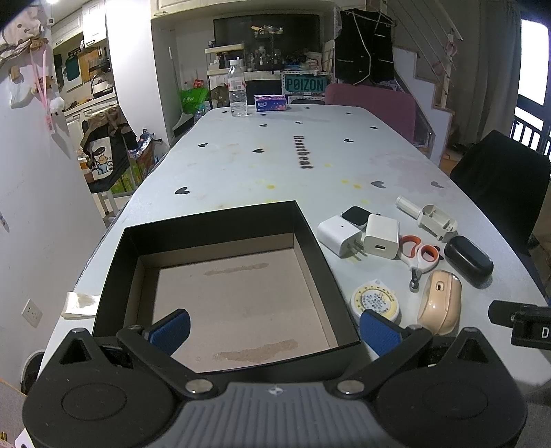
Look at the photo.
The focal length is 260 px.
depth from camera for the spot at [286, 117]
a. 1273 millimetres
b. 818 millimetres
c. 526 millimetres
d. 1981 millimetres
b.
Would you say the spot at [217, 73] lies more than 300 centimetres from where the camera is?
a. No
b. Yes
a.
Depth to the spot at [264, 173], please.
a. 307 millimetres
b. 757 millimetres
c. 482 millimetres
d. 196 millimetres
c.
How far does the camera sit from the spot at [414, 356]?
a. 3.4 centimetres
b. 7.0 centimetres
b.
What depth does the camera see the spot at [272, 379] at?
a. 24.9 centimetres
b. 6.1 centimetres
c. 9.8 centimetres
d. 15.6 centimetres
d.
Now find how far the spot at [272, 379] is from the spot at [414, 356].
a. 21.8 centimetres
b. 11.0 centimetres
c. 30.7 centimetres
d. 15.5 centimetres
b.
